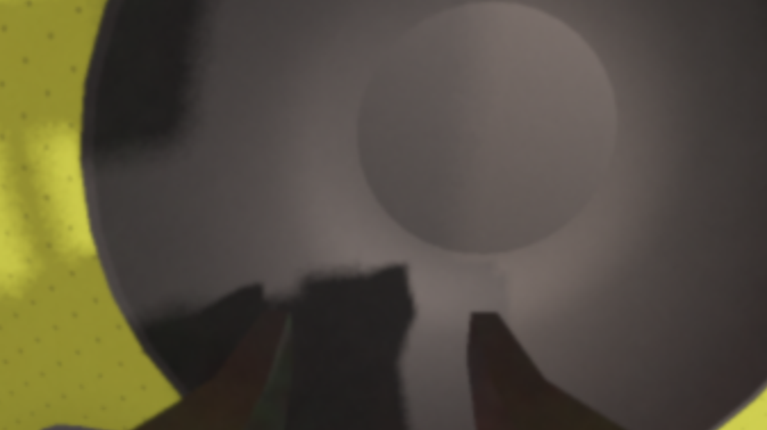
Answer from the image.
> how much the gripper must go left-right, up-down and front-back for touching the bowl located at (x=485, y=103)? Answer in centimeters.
Right by 2.8 cm; up by 4.3 cm; forward by 4.0 cm
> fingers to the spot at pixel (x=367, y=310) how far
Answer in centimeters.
3.3 cm
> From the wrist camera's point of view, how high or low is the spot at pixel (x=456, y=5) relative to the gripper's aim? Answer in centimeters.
Up by 6.9 cm
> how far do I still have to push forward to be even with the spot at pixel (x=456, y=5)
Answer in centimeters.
4.1 cm
